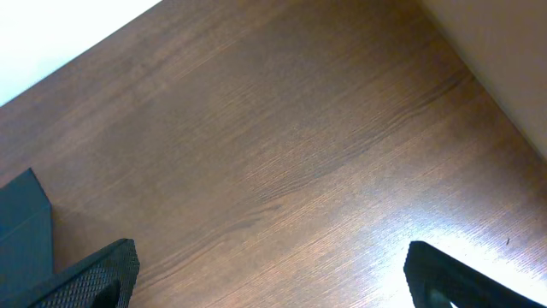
range to point x=208, y=162:
46.1 centimeters
point x=474, y=281 depth:
6.5 centimeters
camera depth of point x=497, y=257:
40.9 centimeters
nearer of point x=155, y=25 and point x=301, y=256:
point x=301, y=256
point x=423, y=97 depth estimate:
44.5 centimeters
point x=302, y=233 camera distance:
43.5 centimeters
